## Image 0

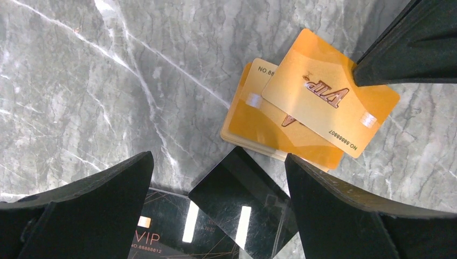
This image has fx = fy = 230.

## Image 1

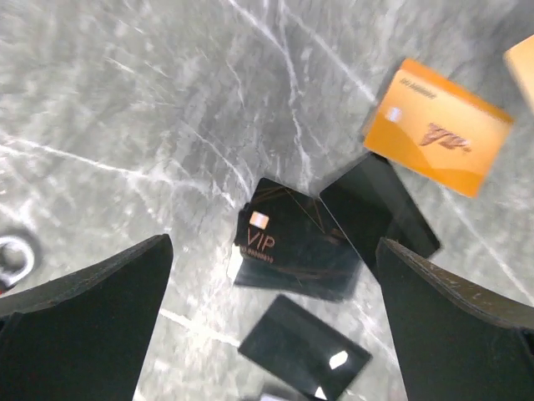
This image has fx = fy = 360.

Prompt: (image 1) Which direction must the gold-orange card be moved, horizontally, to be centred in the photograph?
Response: left

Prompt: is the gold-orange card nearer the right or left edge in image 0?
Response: right

